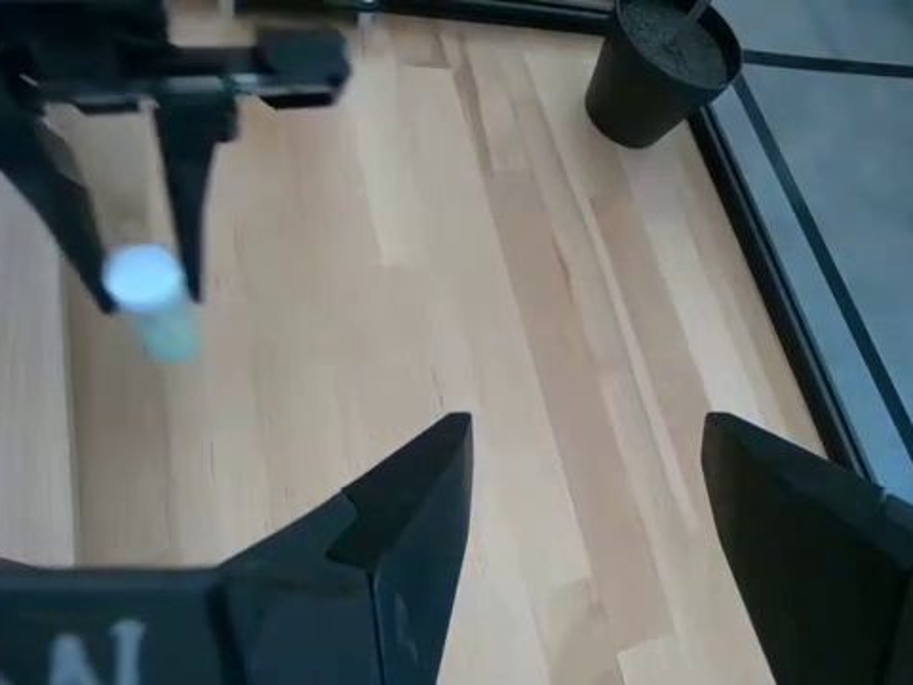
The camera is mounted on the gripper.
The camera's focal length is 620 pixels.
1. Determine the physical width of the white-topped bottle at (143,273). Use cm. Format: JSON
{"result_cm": 3}
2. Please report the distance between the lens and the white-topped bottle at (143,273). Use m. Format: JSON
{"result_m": 0.23}
